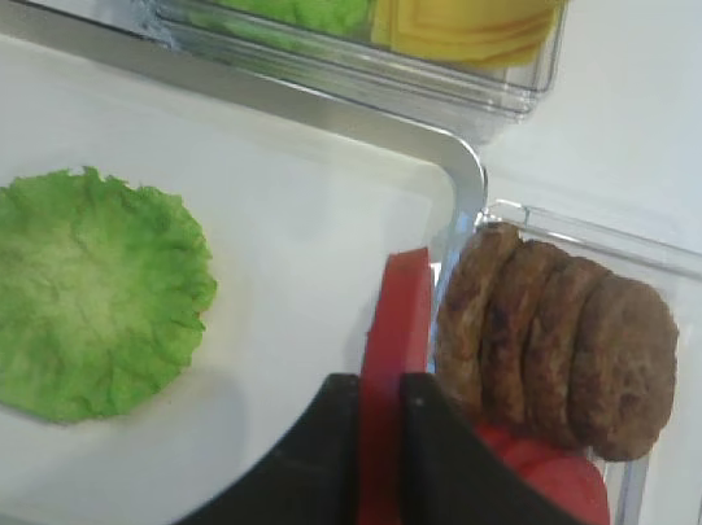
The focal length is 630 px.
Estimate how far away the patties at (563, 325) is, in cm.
29.3
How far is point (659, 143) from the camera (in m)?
0.373
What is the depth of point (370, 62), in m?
0.307
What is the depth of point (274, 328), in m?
0.329
